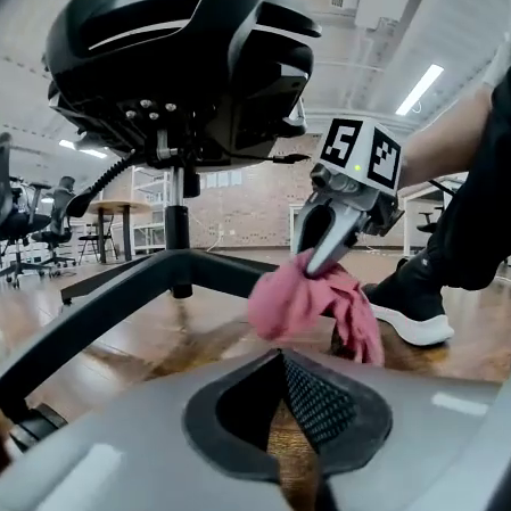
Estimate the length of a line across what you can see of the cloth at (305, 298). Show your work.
Real size ~ 14.7 cm
Edge pixels: (253, 286), (372, 315)
Size in pixels = sqrt((372 - 253)**2 + (315 - 286)**2) = 122 px
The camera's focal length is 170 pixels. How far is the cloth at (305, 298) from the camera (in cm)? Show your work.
Depth = focal length * real size / size in pixels = 170 * 14.7 / 122 = 20.5 cm
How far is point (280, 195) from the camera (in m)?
3.245
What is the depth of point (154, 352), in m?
0.246
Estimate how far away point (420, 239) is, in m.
2.747
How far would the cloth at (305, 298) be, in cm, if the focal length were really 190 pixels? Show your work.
Depth = focal length * real size / size in pixels = 190 * 14.7 / 122 = 22.9 cm
